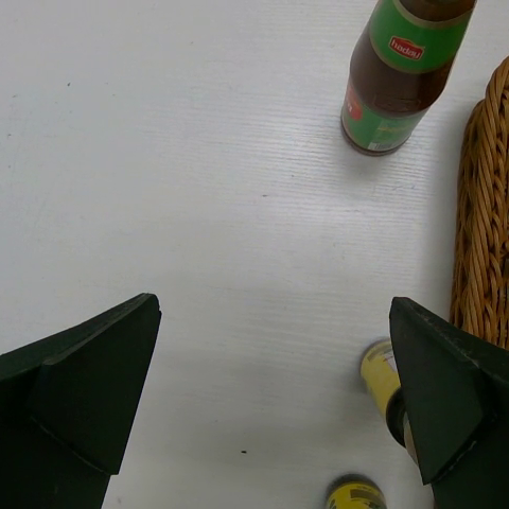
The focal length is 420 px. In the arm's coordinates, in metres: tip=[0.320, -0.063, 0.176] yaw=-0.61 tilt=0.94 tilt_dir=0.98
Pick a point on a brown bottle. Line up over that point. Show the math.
Brown bottle: pixel (408, 42)
Where the gripper would land: (287, 292)
Offset right in the picture ≈ 0.055 m
Offset up in the picture ≈ 0.105 m
Picture right, in the arm's axes = (cos(yaw), sin(yaw)) = (cos(-0.61), sin(-0.61)) = (0.820, -0.573)
Picture up, in the arm's axes = (-sin(yaw), cos(yaw)) = (0.573, 0.820)
Move = offset right × picture right + offset up × picture up = 0.055 × (0.820, -0.573) + 0.105 × (0.573, 0.820) = (0.105, 0.055) m
New position = tip + move = (0.320, -0.063) + (0.105, 0.055) = (0.425, -0.008) m
Distance to move = √(0.105² + 0.055²) = 0.119 m
Lined up to begin with (within 0.02 m)? 0.119 ≥ 0.02, so no
